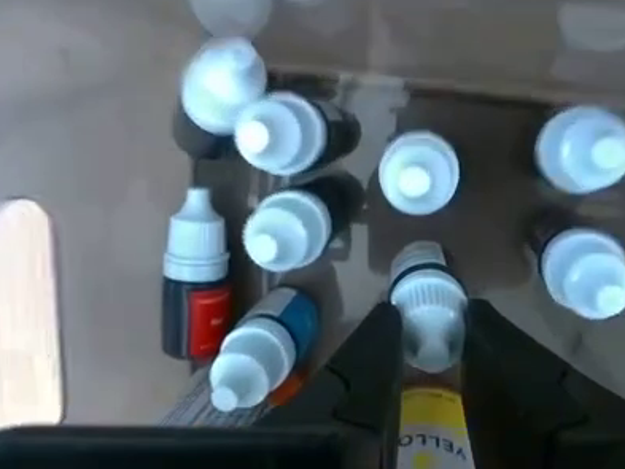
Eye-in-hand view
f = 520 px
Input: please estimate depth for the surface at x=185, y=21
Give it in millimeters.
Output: 148 mm
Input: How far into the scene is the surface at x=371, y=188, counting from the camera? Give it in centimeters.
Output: 15.1 cm
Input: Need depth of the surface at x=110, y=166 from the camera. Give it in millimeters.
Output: 171 mm
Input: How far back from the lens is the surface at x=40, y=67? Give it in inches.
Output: 6.5 in
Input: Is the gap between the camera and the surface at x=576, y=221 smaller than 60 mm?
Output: no
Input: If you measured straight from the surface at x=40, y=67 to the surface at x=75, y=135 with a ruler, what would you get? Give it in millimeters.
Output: 21 mm
